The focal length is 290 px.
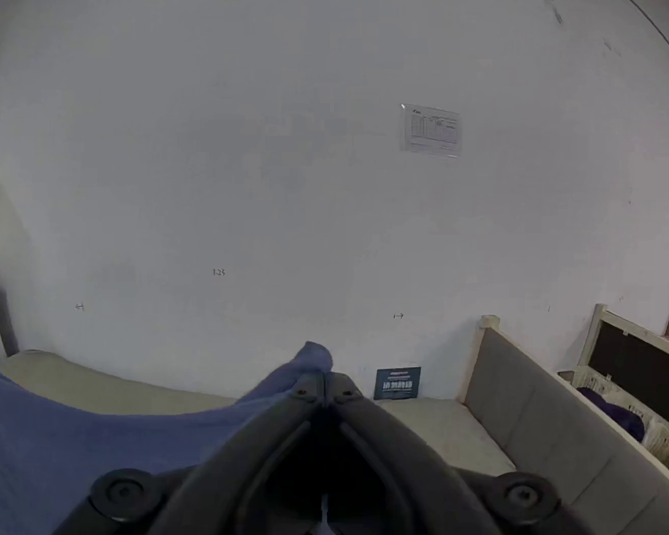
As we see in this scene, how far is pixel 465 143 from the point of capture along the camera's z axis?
87.0 cm

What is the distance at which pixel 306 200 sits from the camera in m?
0.863

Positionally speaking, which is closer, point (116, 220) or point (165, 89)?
point (165, 89)

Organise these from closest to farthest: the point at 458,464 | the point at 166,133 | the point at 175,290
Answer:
the point at 458,464 → the point at 166,133 → the point at 175,290

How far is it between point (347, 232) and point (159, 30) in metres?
0.999

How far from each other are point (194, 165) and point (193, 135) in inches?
3.79

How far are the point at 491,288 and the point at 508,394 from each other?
415 millimetres

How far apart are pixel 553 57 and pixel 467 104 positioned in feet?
2.091

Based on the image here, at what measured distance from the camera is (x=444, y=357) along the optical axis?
1.044 meters

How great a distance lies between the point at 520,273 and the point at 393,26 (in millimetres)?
1038

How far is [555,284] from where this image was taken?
1042mm

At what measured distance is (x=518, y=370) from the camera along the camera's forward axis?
0.722m

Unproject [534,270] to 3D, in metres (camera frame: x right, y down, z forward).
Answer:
(0.824, 0.024, 1.011)

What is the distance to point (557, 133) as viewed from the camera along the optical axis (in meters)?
0.892

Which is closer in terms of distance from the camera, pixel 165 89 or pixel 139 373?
pixel 165 89

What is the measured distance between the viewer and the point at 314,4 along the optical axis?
0.699m

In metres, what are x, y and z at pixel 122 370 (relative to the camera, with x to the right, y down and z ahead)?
(-0.856, 0.433, 0.923)

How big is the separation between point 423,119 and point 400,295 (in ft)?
1.956

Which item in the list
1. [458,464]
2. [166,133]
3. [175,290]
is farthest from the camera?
[175,290]

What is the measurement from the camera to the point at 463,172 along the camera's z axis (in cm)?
89.3

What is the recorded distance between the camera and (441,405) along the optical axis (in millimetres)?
969

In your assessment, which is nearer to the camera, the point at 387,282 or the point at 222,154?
the point at 222,154

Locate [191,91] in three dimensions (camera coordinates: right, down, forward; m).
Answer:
(-0.457, -0.558, 0.734)
